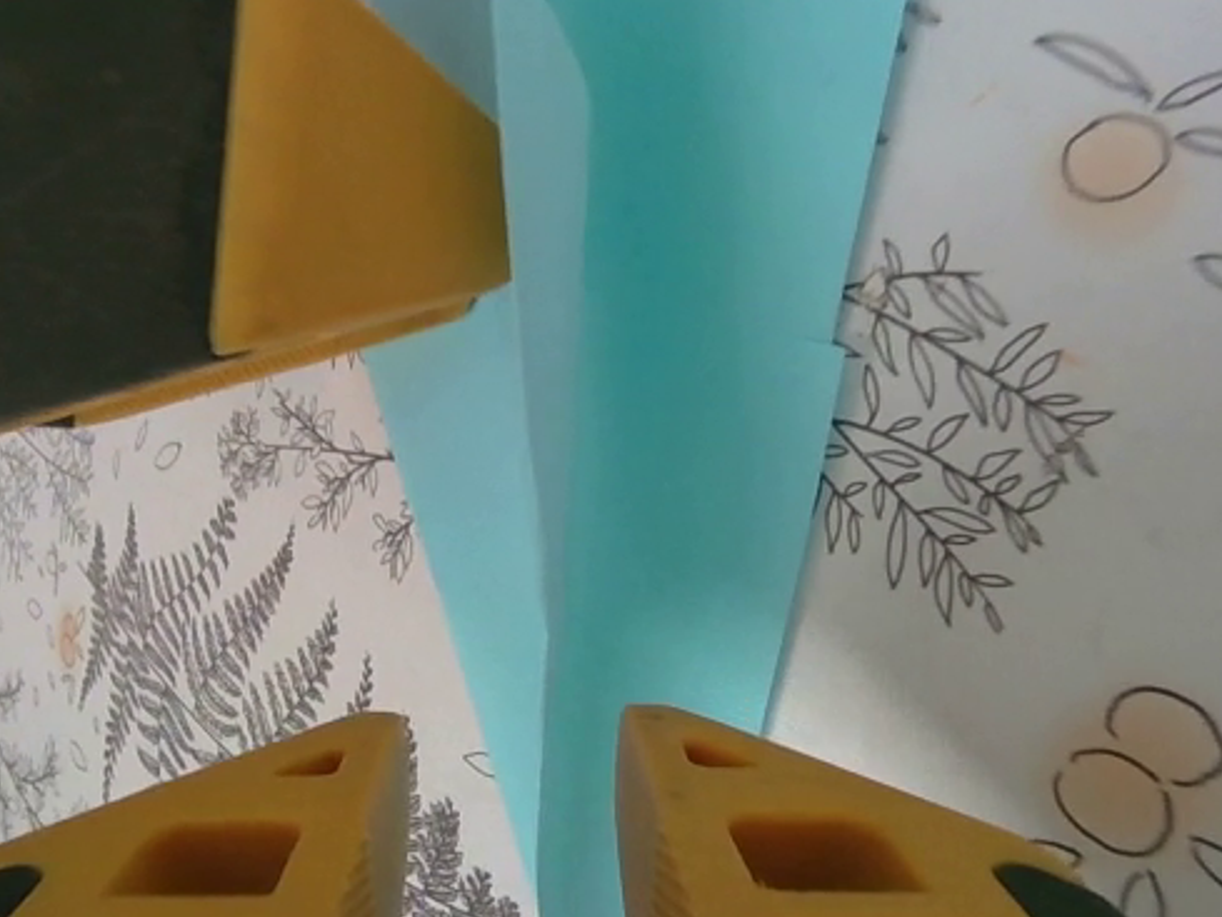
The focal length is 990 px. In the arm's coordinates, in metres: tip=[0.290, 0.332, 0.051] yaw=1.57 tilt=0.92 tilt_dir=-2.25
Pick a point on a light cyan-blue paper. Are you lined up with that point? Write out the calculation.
Light cyan-blue paper: pixel (668, 8)
Spot straight below the gripper: (712, 699)
Error right in the image ≈ -0.001 m
Error up in the image ≈ 0.083 m
Image right, in the arm's axes = (cos(yaw), sin(yaw)) = (cos(1.57), sin(1.57)) = (0.001, 1.000)
Image up, in the arm's axes = (-sin(yaw), cos(yaw)) = (-1.000, 0.001)
Move = error right · image right + error up · image up = -0.001 · (0.001, 1.000) + 0.083 · (-1.000, 0.001) = (-0.083, -0.001) m
Target = tip + move = (0.290, 0.332) + (-0.083, -0.001) = (0.207, 0.331) m
Distance to move = √((-0.083)² + (-0.001)²) = 0.083 m
Lined up (within 0.02 m)? 0.083 ≥ 0.02, so no
